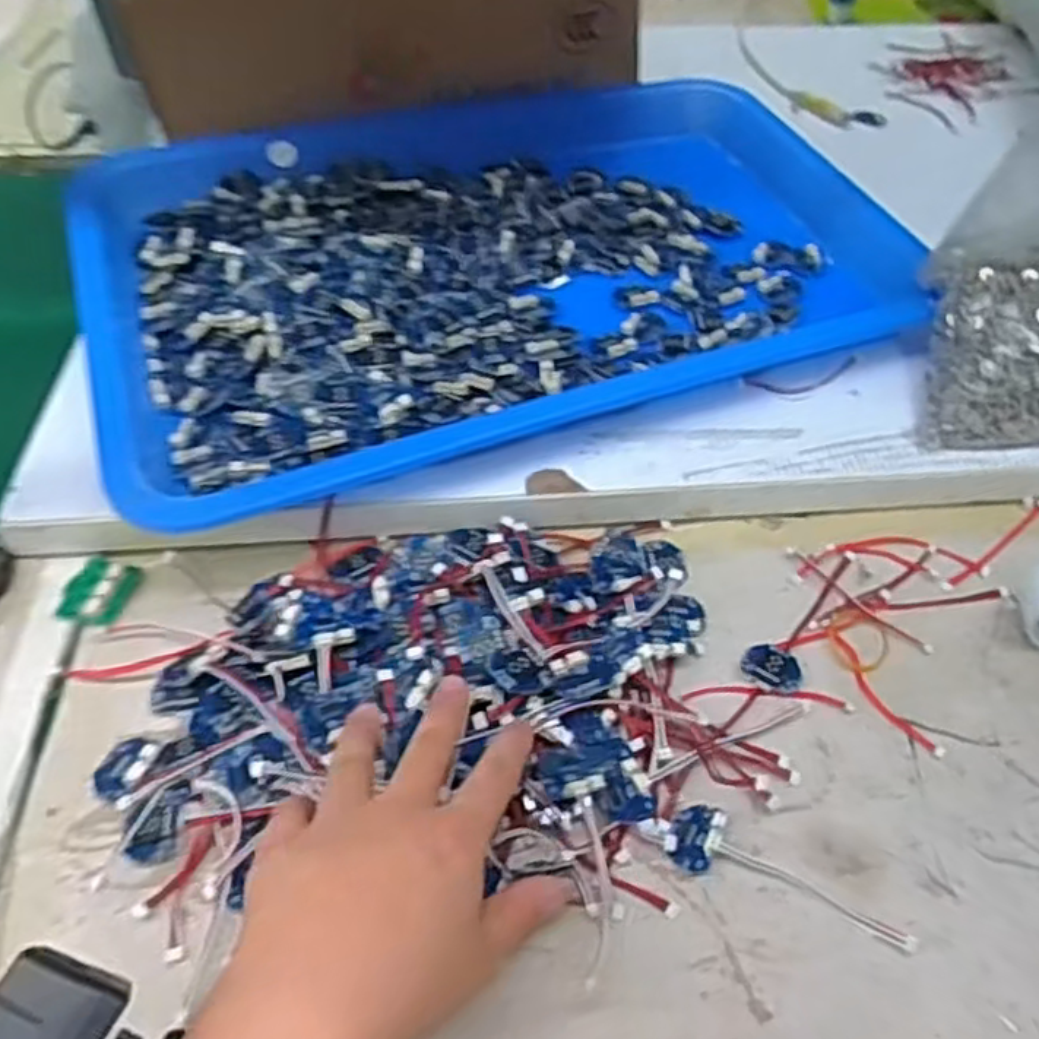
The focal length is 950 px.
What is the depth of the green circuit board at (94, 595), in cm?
46.6
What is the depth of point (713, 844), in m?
0.374
